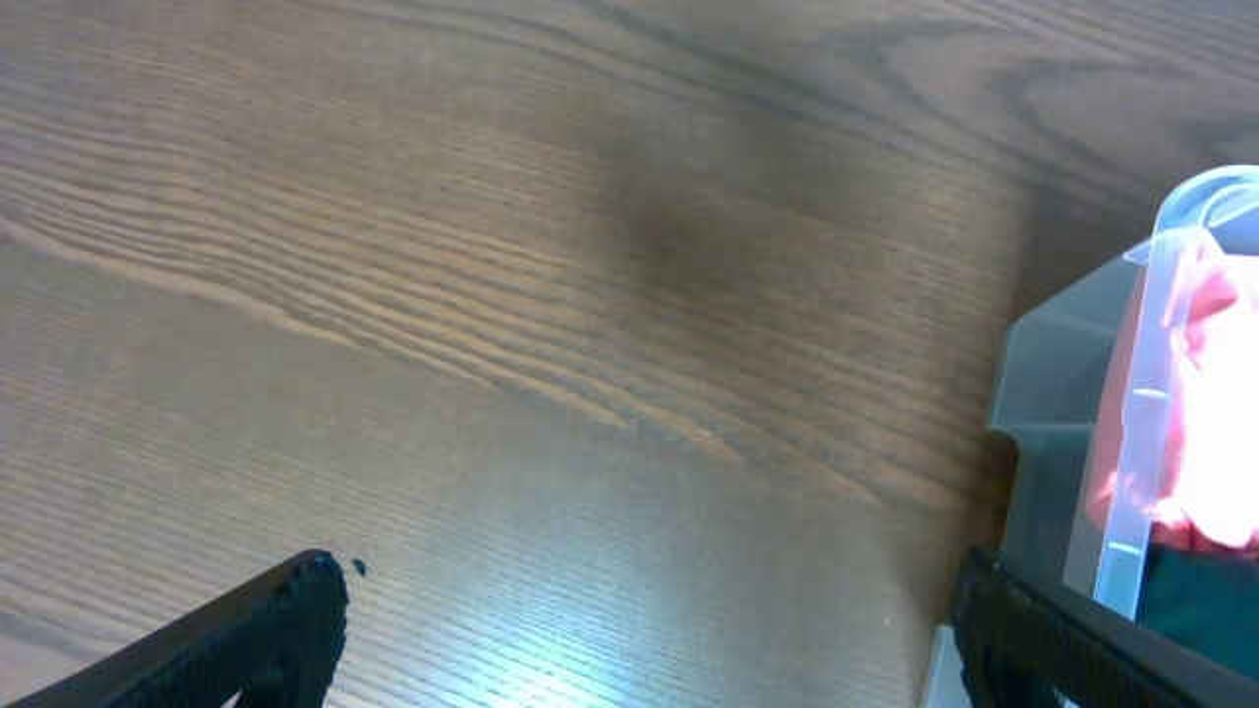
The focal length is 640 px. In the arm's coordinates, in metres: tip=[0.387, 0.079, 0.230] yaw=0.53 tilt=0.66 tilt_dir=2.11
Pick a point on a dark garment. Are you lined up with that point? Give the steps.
Dark garment: at (1200, 589)
Spot straight below the gripper: (631, 512)
Error right in the image ≈ 0.176 m
Error up in the image ≈ -0.016 m
Image right, in the arm's axes = (cos(yaw), sin(yaw)) = (cos(0.53), sin(0.53)) = (0.863, 0.506)
Image up, in the arm's axes = (-sin(yaw), cos(yaw)) = (-0.506, 0.863)
Move = error right × image right + error up × image up = 0.176 × (0.863, 0.506) + (-0.016) × (-0.506, 0.863) = (0.160, 0.075) m
Goal = tip + move = (0.387, 0.079) + (0.160, 0.075) = (0.547, 0.154) m
Length of the move = √(0.160² + 0.075²) = 0.177 m
Lined up (within 0.02 m)? 0.177 ≥ 0.02, so no
